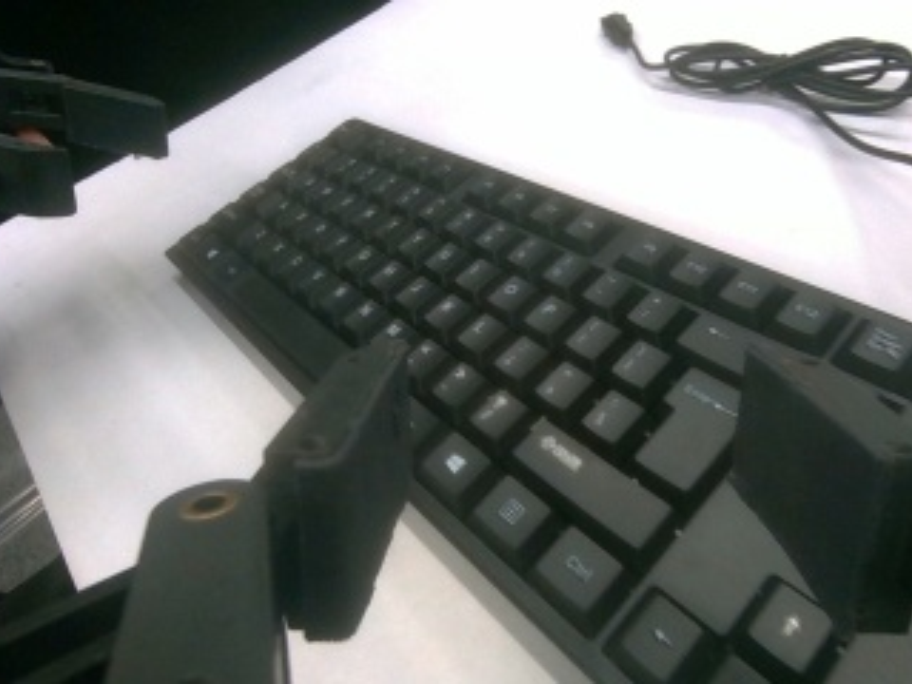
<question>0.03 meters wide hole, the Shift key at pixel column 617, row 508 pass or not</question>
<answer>yes</answer>
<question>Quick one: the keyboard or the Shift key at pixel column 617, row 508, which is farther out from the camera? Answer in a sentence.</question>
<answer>The farther one is the keyboard.</answer>
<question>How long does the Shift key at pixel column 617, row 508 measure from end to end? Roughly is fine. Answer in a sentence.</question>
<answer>It comes to about 0.04 meters.</answer>
